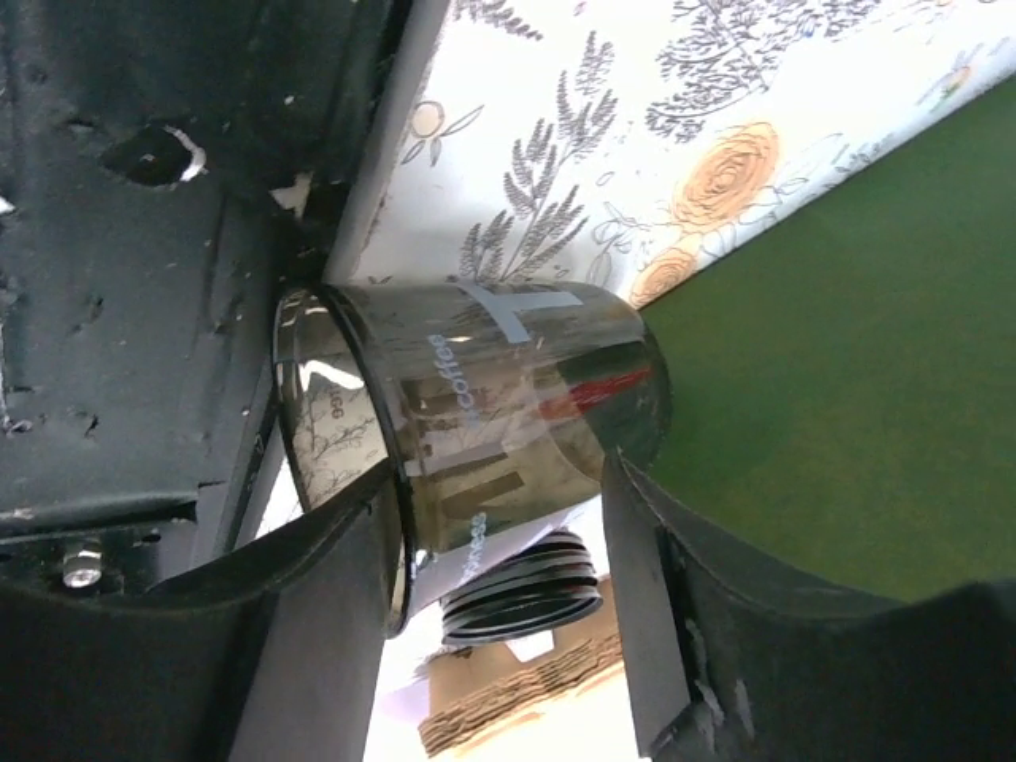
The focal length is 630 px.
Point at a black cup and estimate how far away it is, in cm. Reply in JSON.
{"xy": [496, 392], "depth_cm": 13.9}
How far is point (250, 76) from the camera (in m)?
0.12
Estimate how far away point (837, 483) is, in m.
0.18
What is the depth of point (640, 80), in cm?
15.5
